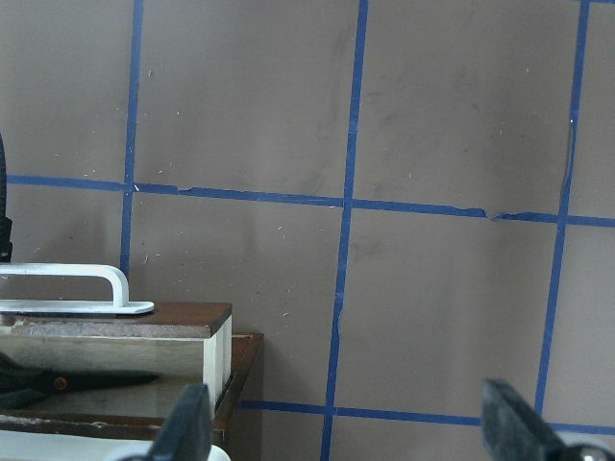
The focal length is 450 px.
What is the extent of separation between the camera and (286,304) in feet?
1.660

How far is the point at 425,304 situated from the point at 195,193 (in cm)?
28.7

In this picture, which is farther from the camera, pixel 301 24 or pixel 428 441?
pixel 428 441

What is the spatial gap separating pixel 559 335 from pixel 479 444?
0.510ft

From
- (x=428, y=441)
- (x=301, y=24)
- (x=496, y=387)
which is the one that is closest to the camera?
(x=496, y=387)

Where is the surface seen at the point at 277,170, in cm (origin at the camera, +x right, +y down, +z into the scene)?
(-3.5, -6.8, 49.5)

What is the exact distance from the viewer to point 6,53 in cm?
48.7

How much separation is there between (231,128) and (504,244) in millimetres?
330

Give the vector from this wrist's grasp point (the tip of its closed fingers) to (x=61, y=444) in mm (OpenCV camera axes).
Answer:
(-186, 92, 153)

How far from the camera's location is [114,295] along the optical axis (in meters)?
0.380

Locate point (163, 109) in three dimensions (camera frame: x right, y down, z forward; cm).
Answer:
(-15.9, -13.6, 49.1)

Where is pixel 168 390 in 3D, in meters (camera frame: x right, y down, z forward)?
(-0.120, 0.135, 0.381)

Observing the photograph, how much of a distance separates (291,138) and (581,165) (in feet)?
1.054

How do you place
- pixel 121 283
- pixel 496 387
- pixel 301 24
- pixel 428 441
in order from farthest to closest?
pixel 428 441 → pixel 301 24 → pixel 121 283 → pixel 496 387

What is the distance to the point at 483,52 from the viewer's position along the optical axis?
0.482m

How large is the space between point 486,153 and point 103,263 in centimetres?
44.5

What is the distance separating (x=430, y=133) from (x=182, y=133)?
273mm

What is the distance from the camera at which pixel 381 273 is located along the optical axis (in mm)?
502

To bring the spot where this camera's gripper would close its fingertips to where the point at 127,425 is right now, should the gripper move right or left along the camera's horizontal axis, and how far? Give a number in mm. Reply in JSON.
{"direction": "left", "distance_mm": 143}

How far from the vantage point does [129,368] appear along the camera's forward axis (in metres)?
0.381

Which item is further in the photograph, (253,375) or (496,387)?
(253,375)

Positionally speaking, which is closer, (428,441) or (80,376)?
(80,376)

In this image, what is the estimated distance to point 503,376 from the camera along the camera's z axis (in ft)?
1.673

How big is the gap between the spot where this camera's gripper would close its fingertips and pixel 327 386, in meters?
0.372

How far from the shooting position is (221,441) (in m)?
0.318

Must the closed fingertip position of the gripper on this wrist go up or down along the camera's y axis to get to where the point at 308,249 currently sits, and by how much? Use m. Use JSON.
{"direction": "up", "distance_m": 0.039}

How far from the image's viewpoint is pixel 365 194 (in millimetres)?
496
